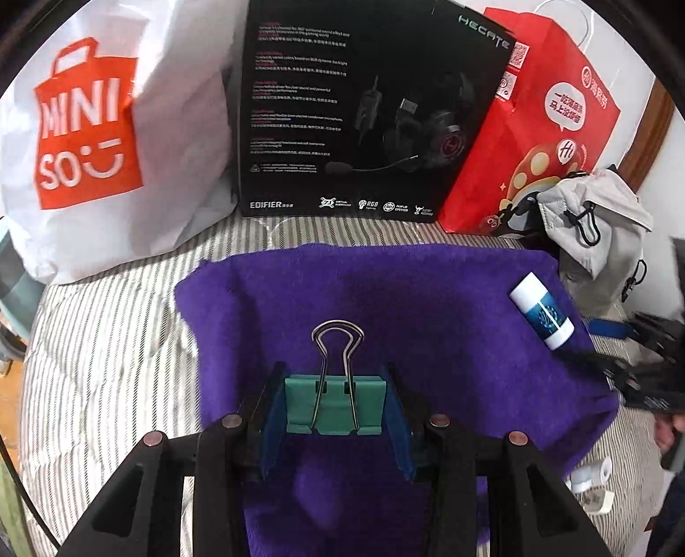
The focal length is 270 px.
Which object lies further away from the lens, point (291, 404) or point (445, 152)?
Answer:
Probably point (445, 152).
need distance point (260, 215) to point (231, 96)
Answer:
The distance is about 0.118 m.
Work out how far point (260, 215) is from the camera's viewpoint.
Answer:
0.244 m or so.
Which one is farther, camera-wise: point (482, 251) or point (319, 299)?
Answer:
My answer is point (482, 251).
